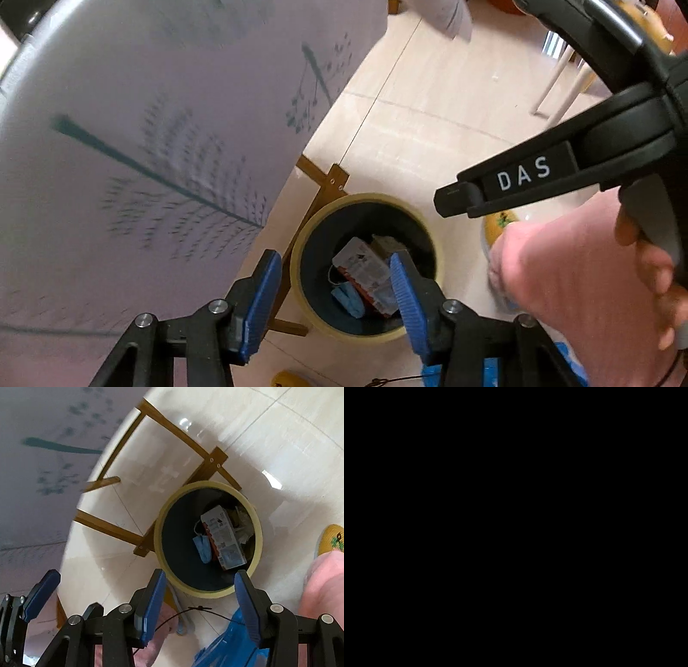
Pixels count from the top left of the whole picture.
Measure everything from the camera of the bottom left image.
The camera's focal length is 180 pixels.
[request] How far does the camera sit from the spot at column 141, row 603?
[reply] Approximately 8.6 centimeters.
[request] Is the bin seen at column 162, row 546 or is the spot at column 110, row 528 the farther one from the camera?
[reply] The spot at column 110, row 528.
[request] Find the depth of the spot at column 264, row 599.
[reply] Approximately 8.0 centimeters.
